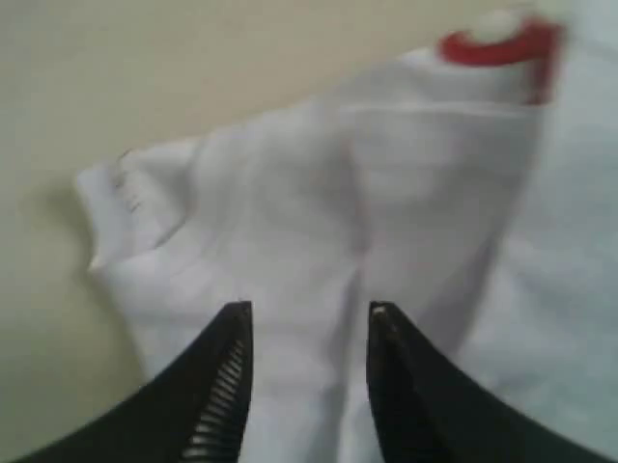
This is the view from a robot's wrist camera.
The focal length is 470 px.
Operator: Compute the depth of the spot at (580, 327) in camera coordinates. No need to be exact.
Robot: Approx. 17 centimetres
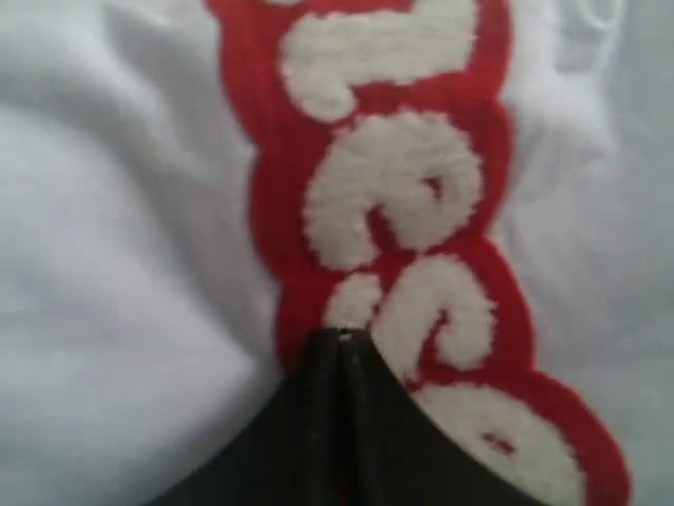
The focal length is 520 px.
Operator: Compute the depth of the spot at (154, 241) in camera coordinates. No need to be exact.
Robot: Approx. 11 centimetres
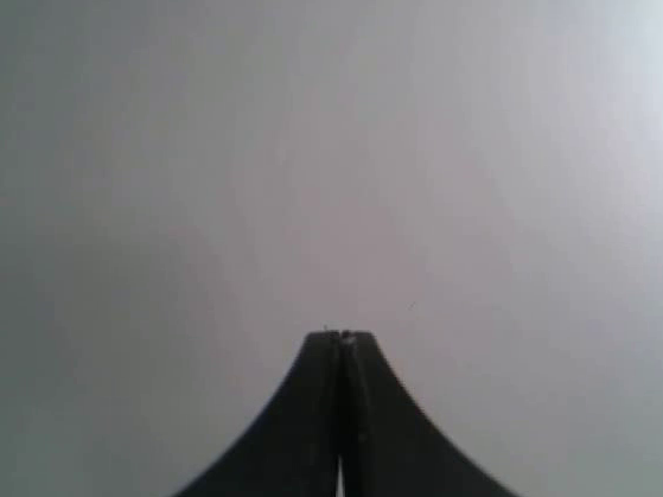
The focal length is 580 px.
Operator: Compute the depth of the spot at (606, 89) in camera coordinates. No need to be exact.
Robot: Approx. 34 centimetres
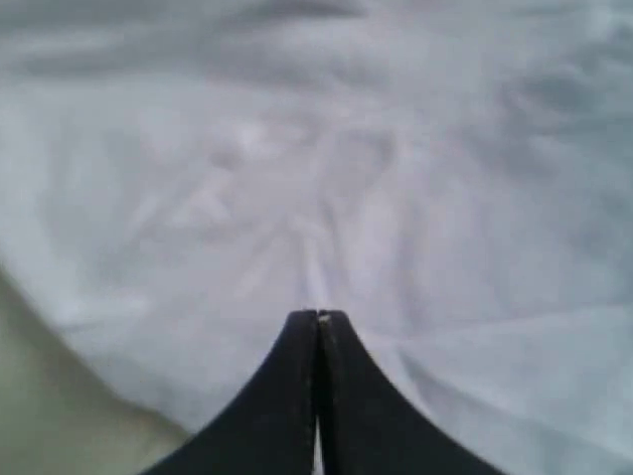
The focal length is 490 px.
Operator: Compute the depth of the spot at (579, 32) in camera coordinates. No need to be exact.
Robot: Approx. 18 centimetres
